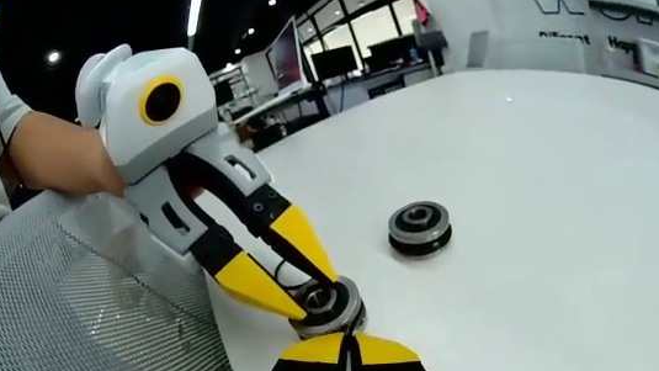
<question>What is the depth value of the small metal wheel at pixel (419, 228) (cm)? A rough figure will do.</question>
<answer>16 centimetres.</answer>
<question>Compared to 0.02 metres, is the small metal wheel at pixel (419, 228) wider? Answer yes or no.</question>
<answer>Yes.</answer>
